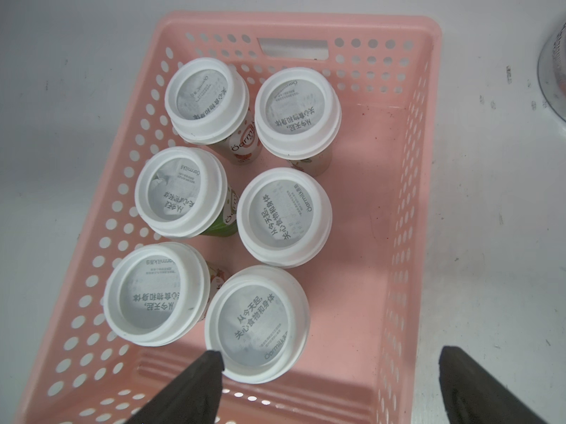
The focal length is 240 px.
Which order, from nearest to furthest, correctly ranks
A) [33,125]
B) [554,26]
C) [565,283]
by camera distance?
[565,283], [554,26], [33,125]

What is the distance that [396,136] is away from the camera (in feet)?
0.817

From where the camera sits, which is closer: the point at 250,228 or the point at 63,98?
the point at 250,228

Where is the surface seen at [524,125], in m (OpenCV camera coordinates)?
(0.255, -0.086, 0.222)

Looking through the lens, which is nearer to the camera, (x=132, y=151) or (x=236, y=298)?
(x=236, y=298)

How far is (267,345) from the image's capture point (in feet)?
0.520

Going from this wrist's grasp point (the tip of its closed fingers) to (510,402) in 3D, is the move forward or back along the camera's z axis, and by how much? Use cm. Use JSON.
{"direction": "back", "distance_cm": 3.9}

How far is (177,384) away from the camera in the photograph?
7.3cm

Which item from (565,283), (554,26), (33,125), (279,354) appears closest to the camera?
(279,354)

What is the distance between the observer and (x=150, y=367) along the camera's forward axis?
0.818 feet

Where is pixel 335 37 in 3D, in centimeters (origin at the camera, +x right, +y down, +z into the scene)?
(4.8, -14.1, 20.6)

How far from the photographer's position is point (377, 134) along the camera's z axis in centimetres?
25.4

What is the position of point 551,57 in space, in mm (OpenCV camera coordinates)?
(285, -156, 221)

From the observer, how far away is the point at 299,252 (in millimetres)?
170

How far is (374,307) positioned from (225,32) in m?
0.274

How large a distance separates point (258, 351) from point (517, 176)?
0.284 meters

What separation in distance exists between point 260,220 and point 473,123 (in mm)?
247

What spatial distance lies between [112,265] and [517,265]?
1.206ft

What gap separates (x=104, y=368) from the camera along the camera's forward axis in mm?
231

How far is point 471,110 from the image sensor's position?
0.239 metres

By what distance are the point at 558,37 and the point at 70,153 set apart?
0.582 metres

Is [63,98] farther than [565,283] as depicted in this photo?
Yes

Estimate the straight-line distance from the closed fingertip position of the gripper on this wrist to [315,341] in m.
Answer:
0.139

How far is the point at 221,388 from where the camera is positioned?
9.5 cm

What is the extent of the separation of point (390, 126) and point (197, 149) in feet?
0.652

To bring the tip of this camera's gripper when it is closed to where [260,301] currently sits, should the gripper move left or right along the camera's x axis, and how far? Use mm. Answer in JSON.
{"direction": "left", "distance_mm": 28}

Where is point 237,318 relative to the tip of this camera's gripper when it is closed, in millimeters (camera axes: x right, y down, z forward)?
(-44, 16, 78)
